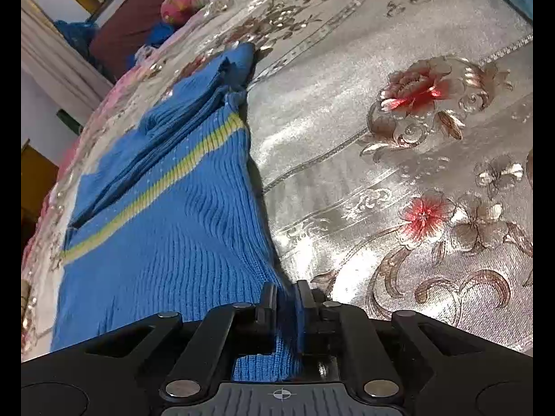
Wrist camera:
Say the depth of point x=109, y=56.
2109 millimetres
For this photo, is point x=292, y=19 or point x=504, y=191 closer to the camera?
point x=504, y=191
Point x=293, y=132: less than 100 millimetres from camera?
no
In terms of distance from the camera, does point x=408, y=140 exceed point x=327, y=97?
no
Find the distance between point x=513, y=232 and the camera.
117 millimetres
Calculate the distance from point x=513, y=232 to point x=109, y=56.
2651 millimetres
